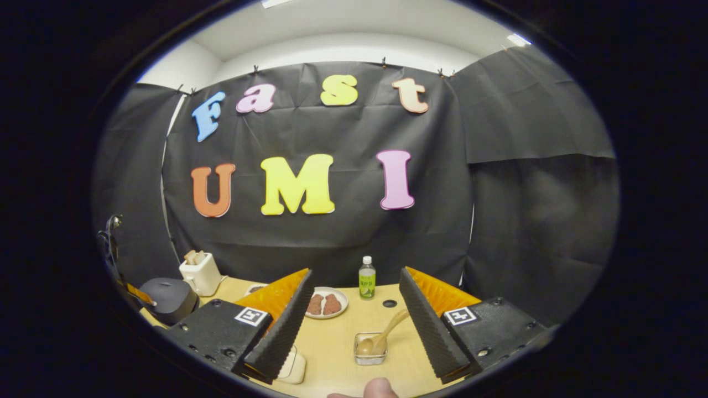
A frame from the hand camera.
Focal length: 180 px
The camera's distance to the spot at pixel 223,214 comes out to 726 mm.
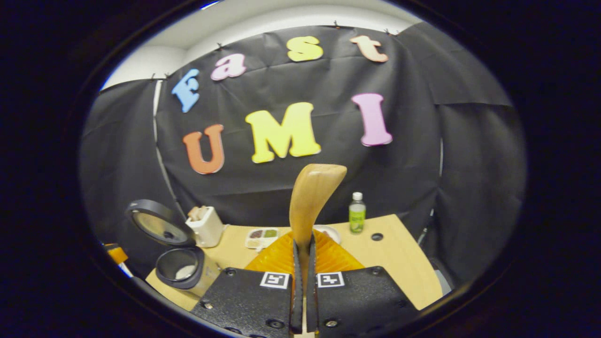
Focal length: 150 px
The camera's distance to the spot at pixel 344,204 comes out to 785 mm.
